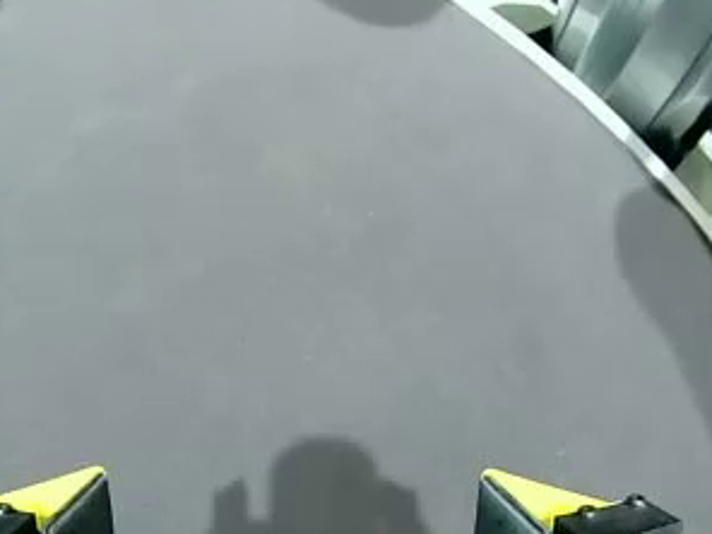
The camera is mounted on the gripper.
what is distance of the spot at (159, 482) to the camera
Answer:
It's 290 millimeters away.
From where the camera sits, does the spot at (604, 1) lie nearer than the spot at (3, 268)? Reply YES or NO.
Answer:
NO.
Camera distance of the spot at (600, 304)?
Answer:
The depth is 396 millimeters.
is the spot at (196, 446) nearer to camera compared to the spot at (436, 328)
Reply YES or NO.
Answer:
YES.
